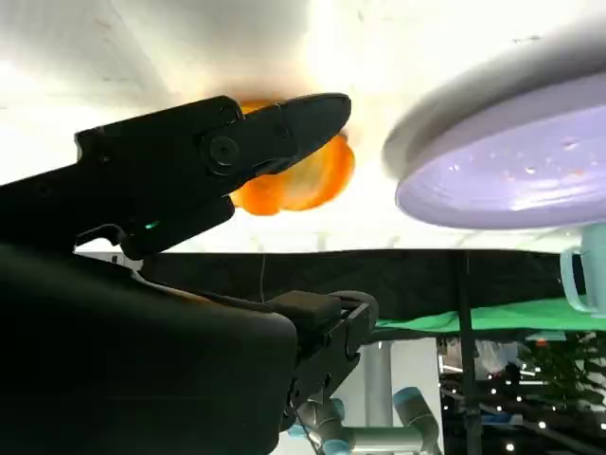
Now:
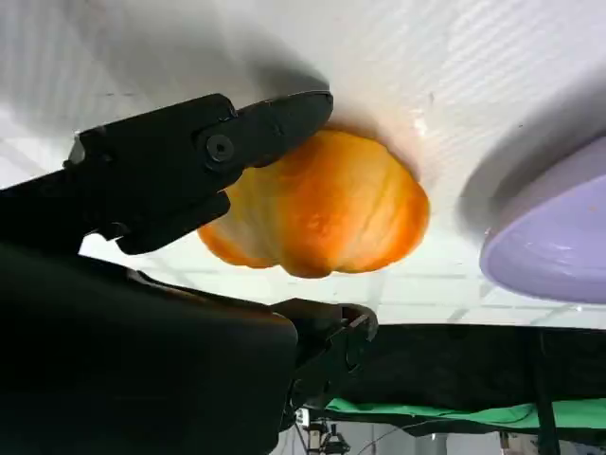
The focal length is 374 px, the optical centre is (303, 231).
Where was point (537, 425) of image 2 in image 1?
[458, 328]
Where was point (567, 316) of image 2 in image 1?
[476, 239]
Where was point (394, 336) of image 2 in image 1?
[341, 261]
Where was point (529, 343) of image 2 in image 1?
[457, 263]
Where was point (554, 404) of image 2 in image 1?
[472, 310]
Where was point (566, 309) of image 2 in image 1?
[474, 234]
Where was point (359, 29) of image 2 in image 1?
[298, 47]
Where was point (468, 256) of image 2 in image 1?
[393, 194]
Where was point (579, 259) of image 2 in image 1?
[471, 196]
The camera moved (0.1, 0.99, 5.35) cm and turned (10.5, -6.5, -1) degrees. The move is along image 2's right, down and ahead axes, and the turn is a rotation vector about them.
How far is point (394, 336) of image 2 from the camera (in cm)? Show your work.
Match in image 1: (341, 261)
Lens distortion: small
Corrected for the turn = (341, 261) rotated by (-10.5, 6.5, 1) degrees = (385, 334)
Parallax in x = 385 − 394 = -9 px, too small to triangulate
Depth ≈ 70.8 cm
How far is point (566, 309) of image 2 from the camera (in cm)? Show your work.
Match in image 1: (474, 234)
Lens distortion: small
Corrected for the turn = (474, 234) rotated by (-10.5, 6.5, 1) degrees = (532, 310)
Parallax in x = 532 − 566 = -34 px
Pixels from centre = 532 − 303 = 229 px
Depth = (focal length × move right − pixels from centre × move ahead) / parallax = (374 × 0.1 − 229 × 5.35) / (-34) = (37.4 − 1225.15) / (-34) = -1187.75 / (-34) = 34.9 cm
